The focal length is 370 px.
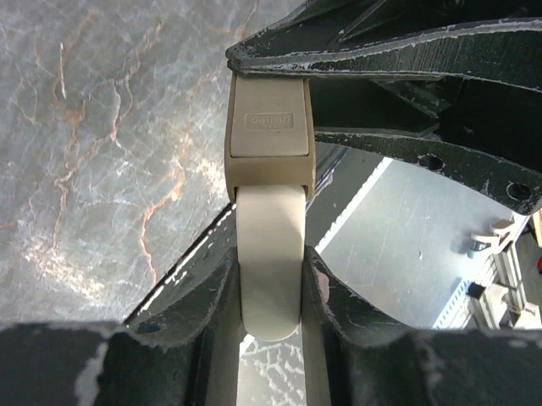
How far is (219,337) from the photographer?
0.07 metres

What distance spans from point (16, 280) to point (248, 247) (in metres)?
0.21

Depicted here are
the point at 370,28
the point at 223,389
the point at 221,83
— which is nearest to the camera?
the point at 223,389

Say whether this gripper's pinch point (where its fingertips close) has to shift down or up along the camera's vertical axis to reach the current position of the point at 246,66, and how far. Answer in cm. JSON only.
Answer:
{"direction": "up", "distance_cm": 6.6}

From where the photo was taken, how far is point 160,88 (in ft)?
0.89

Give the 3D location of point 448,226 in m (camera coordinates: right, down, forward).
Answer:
(0.281, 0.037, 0.573)

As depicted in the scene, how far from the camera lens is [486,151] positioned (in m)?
0.13

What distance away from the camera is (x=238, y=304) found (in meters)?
0.12

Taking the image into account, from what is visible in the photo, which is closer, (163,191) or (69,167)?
(69,167)

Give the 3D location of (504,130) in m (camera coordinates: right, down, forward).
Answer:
(0.087, -0.027, 0.135)

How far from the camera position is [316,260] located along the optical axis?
118 millimetres

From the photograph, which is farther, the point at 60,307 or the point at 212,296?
the point at 60,307

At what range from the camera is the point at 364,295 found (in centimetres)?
48.2

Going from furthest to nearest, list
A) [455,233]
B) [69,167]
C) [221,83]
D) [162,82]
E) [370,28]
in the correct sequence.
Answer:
[455,233] → [221,83] → [162,82] → [69,167] → [370,28]

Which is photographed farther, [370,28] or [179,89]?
[179,89]

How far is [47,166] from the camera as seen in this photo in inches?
9.52

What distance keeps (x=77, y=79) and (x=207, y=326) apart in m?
0.23

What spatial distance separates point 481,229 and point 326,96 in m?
0.62

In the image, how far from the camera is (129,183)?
0.902 ft

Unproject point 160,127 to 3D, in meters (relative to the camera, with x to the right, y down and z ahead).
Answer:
(-0.084, -0.058, 0.279)

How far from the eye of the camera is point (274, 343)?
402 mm

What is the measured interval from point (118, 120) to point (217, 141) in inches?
3.17

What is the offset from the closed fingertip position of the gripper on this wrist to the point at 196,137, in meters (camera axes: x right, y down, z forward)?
(-0.060, -0.072, 0.149)

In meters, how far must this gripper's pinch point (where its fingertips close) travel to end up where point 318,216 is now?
0.25

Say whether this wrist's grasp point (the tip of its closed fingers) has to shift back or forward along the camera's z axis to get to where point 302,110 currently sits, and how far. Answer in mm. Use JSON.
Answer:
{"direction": "back", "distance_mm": 30}

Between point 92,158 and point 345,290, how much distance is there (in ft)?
0.73
